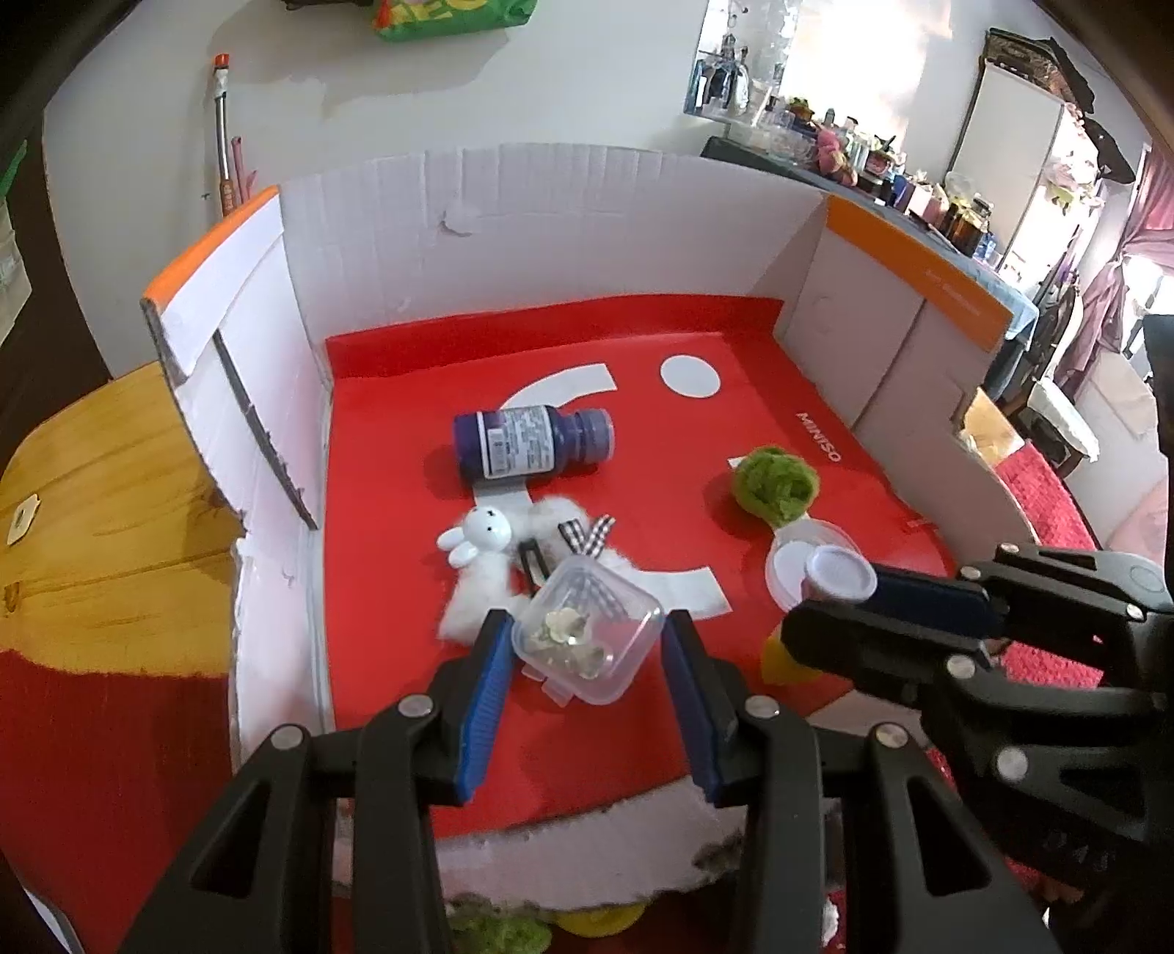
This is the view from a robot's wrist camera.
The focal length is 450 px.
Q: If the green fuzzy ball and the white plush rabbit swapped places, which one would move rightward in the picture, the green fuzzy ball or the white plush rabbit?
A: the white plush rabbit
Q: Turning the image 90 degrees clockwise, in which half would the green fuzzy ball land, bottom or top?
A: bottom
